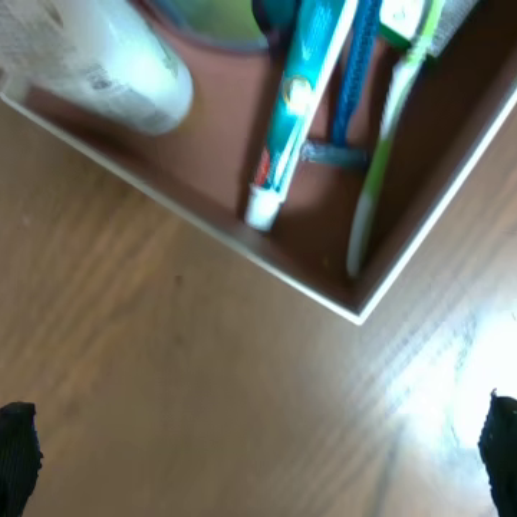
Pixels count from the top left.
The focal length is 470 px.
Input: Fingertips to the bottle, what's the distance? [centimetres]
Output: 12.8 centimetres
